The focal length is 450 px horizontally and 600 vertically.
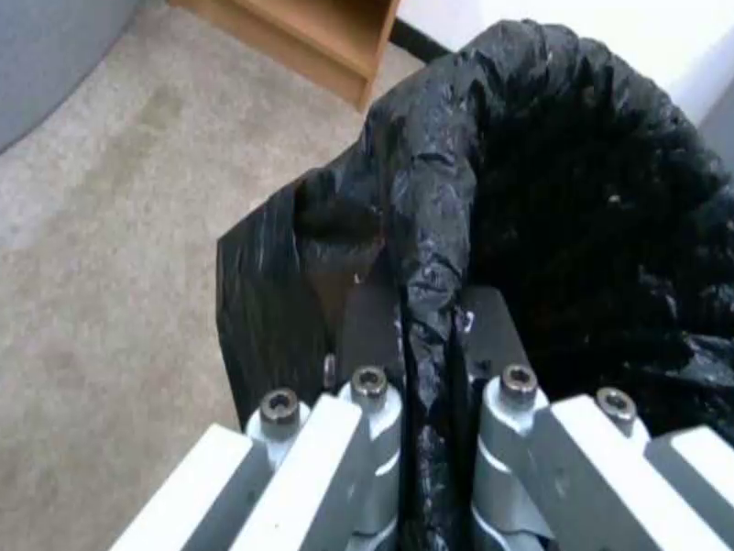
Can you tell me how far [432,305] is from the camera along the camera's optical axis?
96 millimetres

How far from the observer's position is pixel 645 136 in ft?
0.584

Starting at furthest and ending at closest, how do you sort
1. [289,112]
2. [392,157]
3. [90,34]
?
[289,112]
[90,34]
[392,157]

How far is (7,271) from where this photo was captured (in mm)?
456

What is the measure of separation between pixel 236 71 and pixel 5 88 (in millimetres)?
363

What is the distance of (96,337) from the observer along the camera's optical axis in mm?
457

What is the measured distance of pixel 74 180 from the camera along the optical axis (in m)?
0.547

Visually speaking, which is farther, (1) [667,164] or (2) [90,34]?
(2) [90,34]

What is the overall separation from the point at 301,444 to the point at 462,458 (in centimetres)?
3.4

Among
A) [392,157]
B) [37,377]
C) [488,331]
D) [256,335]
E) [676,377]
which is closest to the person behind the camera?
[488,331]

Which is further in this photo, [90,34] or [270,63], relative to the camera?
[270,63]

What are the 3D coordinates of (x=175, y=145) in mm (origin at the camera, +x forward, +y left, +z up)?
(645, 273, 139)

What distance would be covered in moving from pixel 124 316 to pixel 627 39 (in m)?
1.145

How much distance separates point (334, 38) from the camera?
85.3 cm

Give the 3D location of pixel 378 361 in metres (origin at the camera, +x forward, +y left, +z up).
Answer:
(0.086, -0.002, -0.012)

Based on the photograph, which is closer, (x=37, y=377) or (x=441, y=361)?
(x=441, y=361)

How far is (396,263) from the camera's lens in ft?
0.347

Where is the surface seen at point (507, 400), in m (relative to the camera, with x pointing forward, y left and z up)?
(0.074, -0.024, -0.016)

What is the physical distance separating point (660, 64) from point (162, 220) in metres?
1.144

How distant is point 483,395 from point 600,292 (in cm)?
17.5

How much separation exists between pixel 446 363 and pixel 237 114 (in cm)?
71.2

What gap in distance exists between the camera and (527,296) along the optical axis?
8.77 inches

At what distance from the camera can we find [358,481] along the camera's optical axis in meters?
0.073
